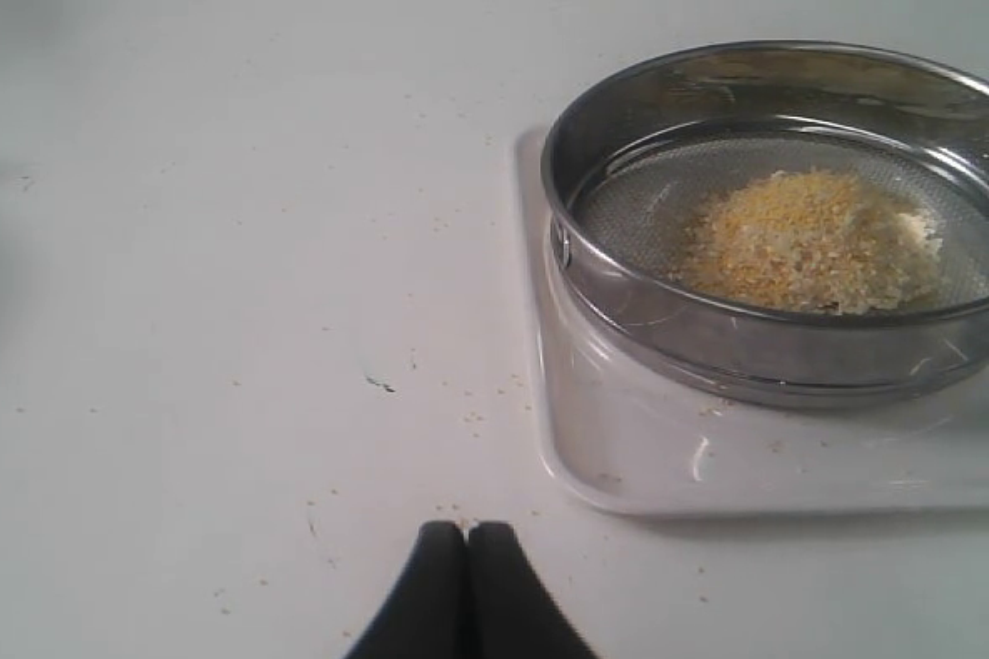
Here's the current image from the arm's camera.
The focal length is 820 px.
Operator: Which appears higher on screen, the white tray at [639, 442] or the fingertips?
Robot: the white tray at [639, 442]
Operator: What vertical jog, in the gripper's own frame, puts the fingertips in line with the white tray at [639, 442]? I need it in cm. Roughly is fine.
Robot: down: 6 cm
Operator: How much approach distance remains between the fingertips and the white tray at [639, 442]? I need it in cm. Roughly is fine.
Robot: 17 cm
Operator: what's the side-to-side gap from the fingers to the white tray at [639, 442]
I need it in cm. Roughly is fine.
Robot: right: 7 cm
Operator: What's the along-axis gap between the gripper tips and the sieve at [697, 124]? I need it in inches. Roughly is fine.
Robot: 13 in
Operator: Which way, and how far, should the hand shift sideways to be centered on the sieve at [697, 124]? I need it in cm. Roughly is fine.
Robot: right: 12 cm
